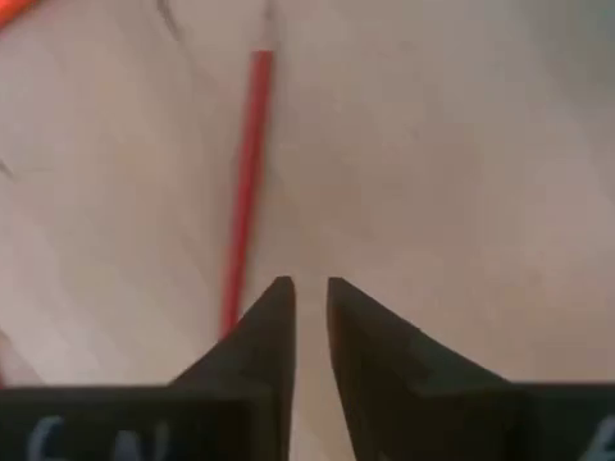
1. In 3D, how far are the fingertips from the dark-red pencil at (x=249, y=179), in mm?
62 millimeters
